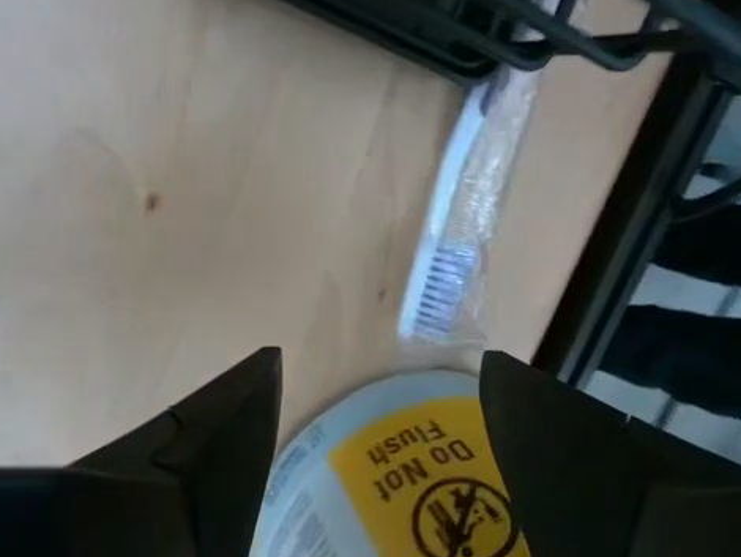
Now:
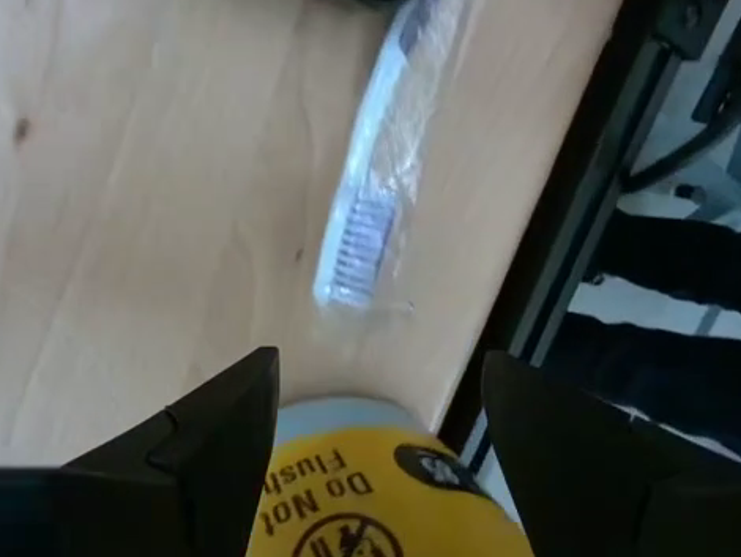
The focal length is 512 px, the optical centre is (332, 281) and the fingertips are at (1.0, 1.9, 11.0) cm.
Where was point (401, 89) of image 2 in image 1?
[480, 149]
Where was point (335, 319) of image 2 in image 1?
[418, 351]
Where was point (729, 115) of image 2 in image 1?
out of view
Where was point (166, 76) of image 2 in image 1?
[270, 148]
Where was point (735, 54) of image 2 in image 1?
out of view
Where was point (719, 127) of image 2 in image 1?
out of view
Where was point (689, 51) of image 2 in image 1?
out of view
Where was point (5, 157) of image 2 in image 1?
[138, 223]
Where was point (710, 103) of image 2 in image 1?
out of view
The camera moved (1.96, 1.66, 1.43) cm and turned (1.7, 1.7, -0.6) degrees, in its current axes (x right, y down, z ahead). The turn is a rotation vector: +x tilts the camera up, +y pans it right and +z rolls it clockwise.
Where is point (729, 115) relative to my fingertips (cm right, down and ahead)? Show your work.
In image 1: out of view, so can't triangulate
Depth by eye ≈ 14.9 cm
Right of the camera ≈ 11.7 cm
Down from the camera ≈ -4.9 cm
Offset = (right, down, depth) − fingertips = (11.7, -4.9, 14.9) − (1.0, 1.9, 11.0) = (10.7, -6.8, 3.9) cm
Would the fingertips close on that exact spot? no
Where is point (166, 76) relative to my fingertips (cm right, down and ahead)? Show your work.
In image 1: (270, 148)
Lens distortion: small
With the camera's turn undone = (270, 148) rotated by (-1.7, -1.7, 0.6) degrees = (256, 163)
Parallax in x = 256 − 166 = 90 px
Pixels from centre = 256 − 332 = -76 px
Depth = (focal length × move right − pixels from centre × move ahead) ÷ parallax = (512 × 1.96 − (-76) × 1.43) ÷ 90 = (1003.52 − (-108.68)) ÷ 90 = 1112.2 ÷ 90 = 12.4 cm
Right of the camera = (x − centre x) × depth ÷ focal length = (166 − 332) × 12.4 ÷ 512 = -4.0 cm
Down from the camera = (y − centre y) × depth ÷ focal length = (76 − 281) × 12.4 ÷ 512 = -5.0 cm
Offset = (right, down, depth) − fingertips = (-4.0, -5.0, 12.4) − (1.0, 1.9, 11.0) = (-5.0, -6.9, 1.4) cm
Would the fingertips close on that exact spot? no
